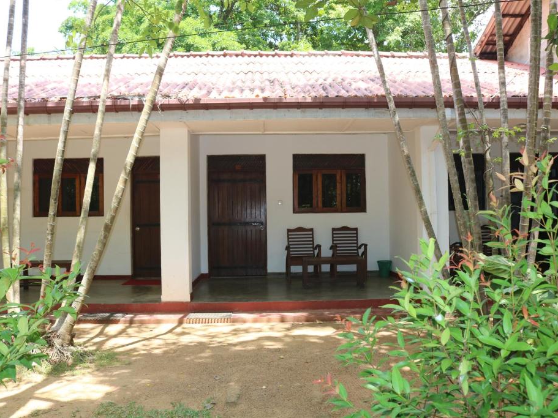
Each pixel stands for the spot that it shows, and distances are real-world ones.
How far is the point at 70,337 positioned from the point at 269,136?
18.8 feet

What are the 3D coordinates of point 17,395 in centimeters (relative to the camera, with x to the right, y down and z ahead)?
(-222, 159, 414)

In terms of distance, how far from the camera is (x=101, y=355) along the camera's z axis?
5.23m

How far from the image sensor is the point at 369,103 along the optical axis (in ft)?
20.3

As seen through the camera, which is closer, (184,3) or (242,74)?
(184,3)

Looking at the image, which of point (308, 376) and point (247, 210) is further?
point (247, 210)

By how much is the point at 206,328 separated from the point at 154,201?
3.87 m

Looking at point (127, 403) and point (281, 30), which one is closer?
point (127, 403)

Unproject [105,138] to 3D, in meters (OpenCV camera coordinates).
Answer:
(-3.10, -1.27, 8.69)

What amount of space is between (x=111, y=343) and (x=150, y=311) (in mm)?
1266

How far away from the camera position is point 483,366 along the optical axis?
1.60 metres

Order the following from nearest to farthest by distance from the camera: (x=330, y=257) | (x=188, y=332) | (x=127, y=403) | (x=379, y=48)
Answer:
1. (x=127, y=403)
2. (x=188, y=332)
3. (x=330, y=257)
4. (x=379, y=48)

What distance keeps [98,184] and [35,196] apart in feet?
3.97

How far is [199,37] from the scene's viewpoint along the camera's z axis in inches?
654

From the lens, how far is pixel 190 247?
7.31 m

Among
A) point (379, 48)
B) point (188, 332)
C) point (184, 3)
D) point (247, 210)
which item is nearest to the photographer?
point (184, 3)

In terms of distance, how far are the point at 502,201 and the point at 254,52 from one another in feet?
24.9

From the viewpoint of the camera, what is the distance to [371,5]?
12827 mm

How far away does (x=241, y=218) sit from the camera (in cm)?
983

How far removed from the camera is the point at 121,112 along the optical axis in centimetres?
635

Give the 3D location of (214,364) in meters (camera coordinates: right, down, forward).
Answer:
(-0.65, 1.58, 4.95)

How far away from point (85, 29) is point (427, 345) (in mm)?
4584

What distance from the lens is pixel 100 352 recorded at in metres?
5.35
